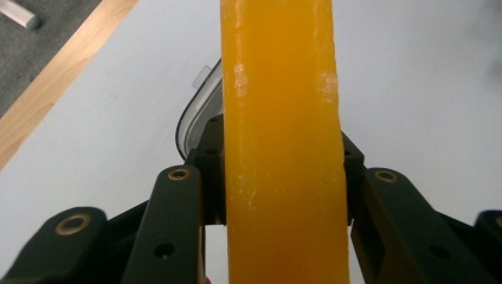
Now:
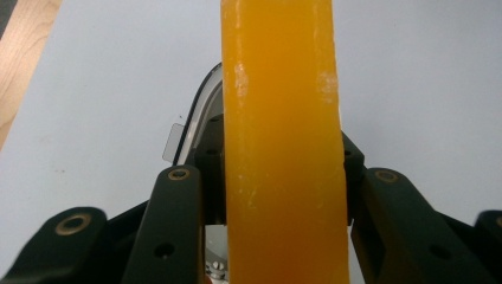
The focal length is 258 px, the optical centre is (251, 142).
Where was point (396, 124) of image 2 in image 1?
[368, 120]
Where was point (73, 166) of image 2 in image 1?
[125, 94]
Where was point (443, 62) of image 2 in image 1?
[417, 84]
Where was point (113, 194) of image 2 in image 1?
[147, 119]
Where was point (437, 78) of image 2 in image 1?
[409, 95]
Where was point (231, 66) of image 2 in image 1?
moved
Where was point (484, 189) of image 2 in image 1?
[426, 185]
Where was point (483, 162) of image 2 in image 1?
[430, 164]
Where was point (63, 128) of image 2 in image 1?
[126, 67]
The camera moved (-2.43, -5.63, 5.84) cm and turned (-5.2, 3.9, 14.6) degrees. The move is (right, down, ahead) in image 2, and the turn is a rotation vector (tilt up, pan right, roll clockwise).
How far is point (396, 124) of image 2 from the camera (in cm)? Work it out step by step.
Same point in image 1: (368, 120)
Lens distortion: small
Without the rotation = (368, 120) rotated by (5.2, -3.9, -14.6) degrees = (337, 71)
Parallax in x = 337 − 396 = -59 px
Pixels from centre = 337 − 251 = 86 px
Depth = (focal length × move right − pixels from centre × move ahead) ÷ parallax = (258 × (-2.43) − 86 × 5.84) ÷ (-59) = (-626.94 − 502.24) ÷ (-59) = -1129.18 ÷ (-59) = 19.1 cm
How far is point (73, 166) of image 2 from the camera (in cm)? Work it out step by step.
Same point in image 1: (125, 94)
Lens distortion: small
Without the rotation = (125, 94) rotated by (5.2, -3.9, -14.6) degrees = (89, 105)
Parallax in y = 105 − 166 = -61 px
Pixels from centre = 105 − 142 = -37 px
Depth = (focal length × move down − pixels from centre × move ahead) ÷ parallax = (258 × (-5.63) − (-37) × 5.84) ÷ (-61) = (-1452.54 − (-216.08)) ÷ (-61) = -1236.46 ÷ (-61) = 20.3 cm
